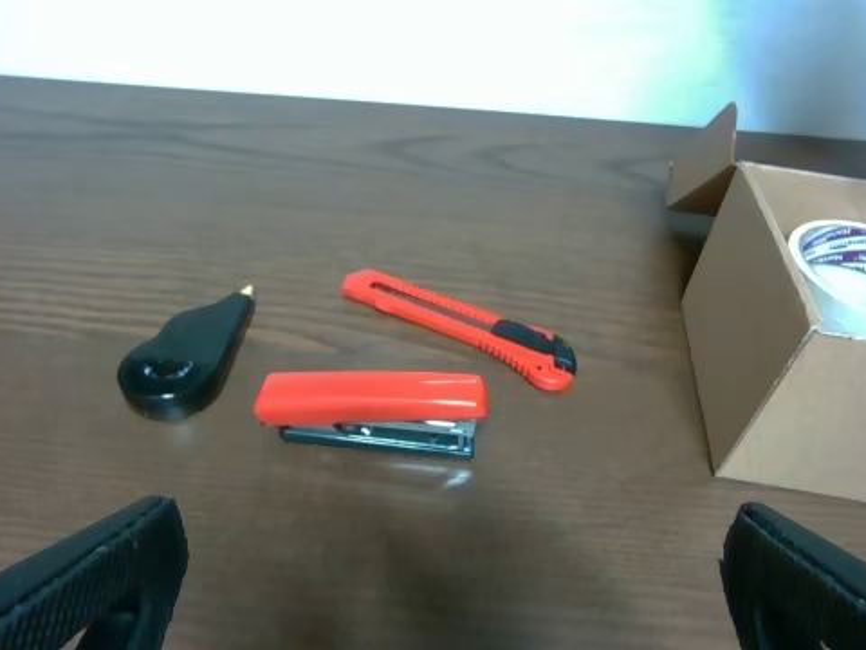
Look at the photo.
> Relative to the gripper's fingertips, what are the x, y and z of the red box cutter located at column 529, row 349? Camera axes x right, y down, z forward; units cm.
(4.3, -2.1, 22.4)
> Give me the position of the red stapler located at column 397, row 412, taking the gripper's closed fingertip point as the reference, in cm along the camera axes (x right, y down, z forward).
(-2.3, 0.4, 16.0)
